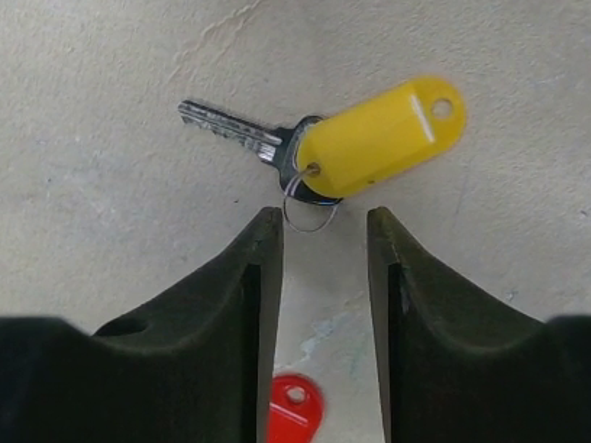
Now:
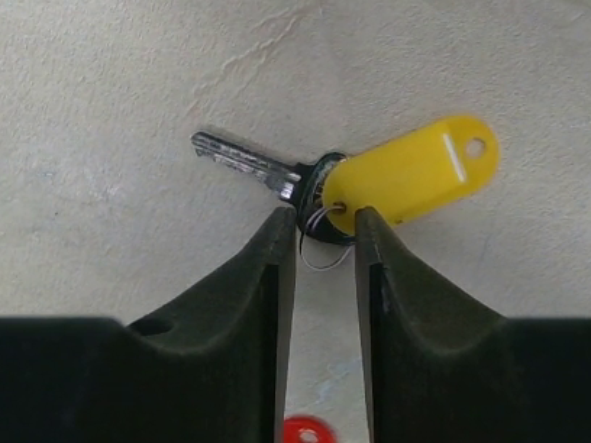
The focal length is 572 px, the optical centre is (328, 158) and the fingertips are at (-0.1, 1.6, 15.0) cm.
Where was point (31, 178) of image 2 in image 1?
[25, 147]
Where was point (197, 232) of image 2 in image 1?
[183, 194]
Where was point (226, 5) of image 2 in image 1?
out of view
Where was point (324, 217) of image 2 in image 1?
[302, 181]
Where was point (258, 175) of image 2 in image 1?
[241, 140]
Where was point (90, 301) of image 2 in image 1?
[84, 265]
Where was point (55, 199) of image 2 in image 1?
[48, 166]
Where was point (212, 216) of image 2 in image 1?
[196, 178]
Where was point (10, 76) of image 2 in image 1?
[4, 48]
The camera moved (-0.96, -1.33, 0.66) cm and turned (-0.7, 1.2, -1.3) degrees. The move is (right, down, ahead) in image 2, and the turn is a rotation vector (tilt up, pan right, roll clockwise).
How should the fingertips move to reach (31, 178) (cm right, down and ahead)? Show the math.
Match in image 1: (25, 147)
Lens distortion: small
Without the rotation = (25, 147) rotated by (0.7, -1.2, 1.3) degrees = (10, 133)
Shift in y = 133 - 178 = -45 px
Pixels from centre = 133 - 158 = -25 px
Depth = (focal length * move down - pixels from centre * move ahead) / shift = (572 * (-1.33) - (-25) * 0.66) / (-45) = (-760.76 - (-16.5)) / (-45) = -744.26 / (-45) = 16.5 cm
Right of the camera = (x - centre x) * depth / focal length = (31 - 328) * 16.5 / 572 = -8.6 cm
Down from the camera = (y - centre y) * depth / focal length = (178 - 158) * 16.5 / 572 = 0.6 cm
From the fingertips = (right, down, depth) - fingertips = (-8.6, 0.6, 16.5) - (-0.1, 1.6, 15.0) = (-8.5, -1.0, 1.5) cm
Between the fingers? no
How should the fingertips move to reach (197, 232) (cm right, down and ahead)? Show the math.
Match in image 1: (183, 194)
Lens distortion: small
Without the rotation = (183, 194) rotated by (0.7, -1.2, 1.3) degrees = (170, 184)
Shift in y = 184 - 232 = -48 px
Pixels from centre = 184 - 158 = 26 px
Depth = (focal length * move down - pixels from centre * move ahead) / shift = (572 * (-1.33) - 26 * 0.66) / (-48) = (-760.76 - 17.16) / (-48) = -777.92 / (-48) = 16.2 cm
Right of the camera = (x - centre x) * depth / focal length = (197 - 328) * 16.2 / 572 = -3.7 cm
Down from the camera = (y - centre y) * depth / focal length = (232 - 158) * 16.2 / 572 = 2.1 cm
From the fingertips = (right, down, depth) - fingertips = (-3.7, 2.1, 16.2) - (-0.1, 1.6, 15.0) = (-3.6, 0.5, 1.2) cm
Between the fingers? maybe
